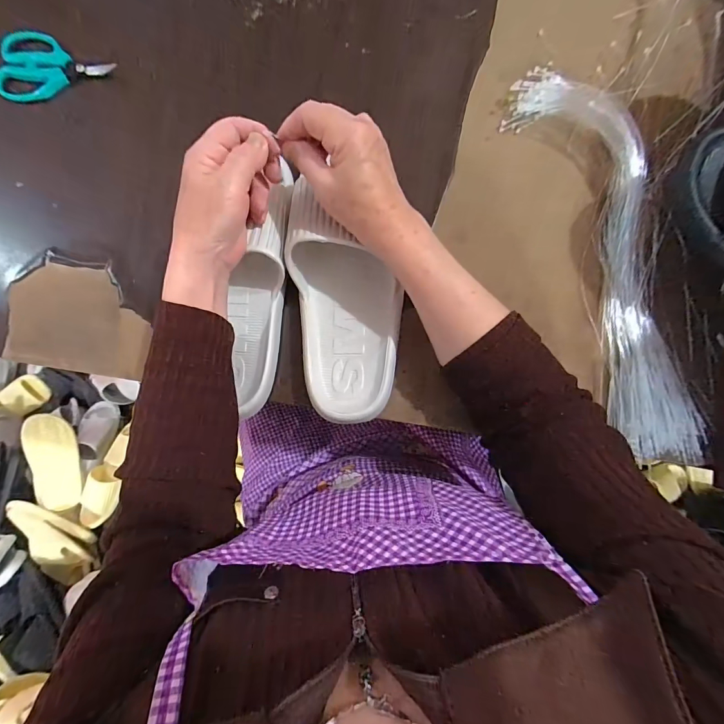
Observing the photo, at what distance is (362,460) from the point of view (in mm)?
463

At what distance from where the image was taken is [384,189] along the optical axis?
293mm

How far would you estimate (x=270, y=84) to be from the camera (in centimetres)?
44.0

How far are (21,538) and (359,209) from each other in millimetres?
1221

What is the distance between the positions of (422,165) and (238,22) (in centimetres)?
28.0

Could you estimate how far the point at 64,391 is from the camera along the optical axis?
1.185 m

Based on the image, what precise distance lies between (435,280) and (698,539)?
229mm

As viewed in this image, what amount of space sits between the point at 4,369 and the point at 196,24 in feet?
4.360

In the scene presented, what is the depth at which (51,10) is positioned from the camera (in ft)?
1.480

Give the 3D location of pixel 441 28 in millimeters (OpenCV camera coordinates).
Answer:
(88, -369, 429)

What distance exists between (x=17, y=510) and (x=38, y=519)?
0.191 ft

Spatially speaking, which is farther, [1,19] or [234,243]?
[1,19]

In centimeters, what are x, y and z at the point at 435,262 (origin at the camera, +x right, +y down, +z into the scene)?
(5.9, -8.0, 30.3)

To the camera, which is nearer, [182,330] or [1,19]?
[182,330]

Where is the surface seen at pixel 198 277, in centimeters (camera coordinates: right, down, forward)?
(-13.1, -6.6, 29.4)

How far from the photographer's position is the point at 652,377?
35.5 cm

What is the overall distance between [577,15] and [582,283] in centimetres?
29.8

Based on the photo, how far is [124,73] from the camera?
446 millimetres

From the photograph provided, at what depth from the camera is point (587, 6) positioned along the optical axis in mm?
421

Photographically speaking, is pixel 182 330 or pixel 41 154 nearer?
pixel 182 330

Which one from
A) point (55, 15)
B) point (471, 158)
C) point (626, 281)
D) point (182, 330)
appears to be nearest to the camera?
point (182, 330)

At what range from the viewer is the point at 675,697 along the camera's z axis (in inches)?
4.93

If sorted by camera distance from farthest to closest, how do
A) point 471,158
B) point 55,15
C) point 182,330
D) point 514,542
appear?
point 55,15, point 471,158, point 182,330, point 514,542
